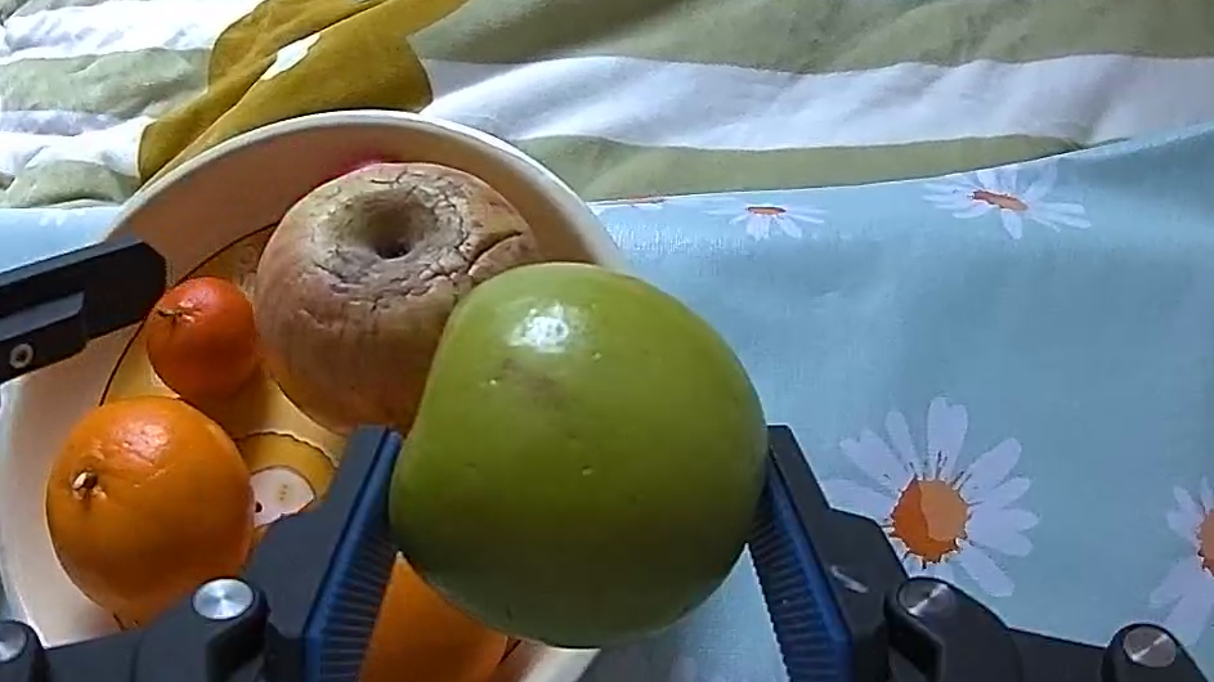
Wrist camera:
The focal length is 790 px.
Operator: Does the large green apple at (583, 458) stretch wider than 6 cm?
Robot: no
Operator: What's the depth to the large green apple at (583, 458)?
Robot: 8.5 cm
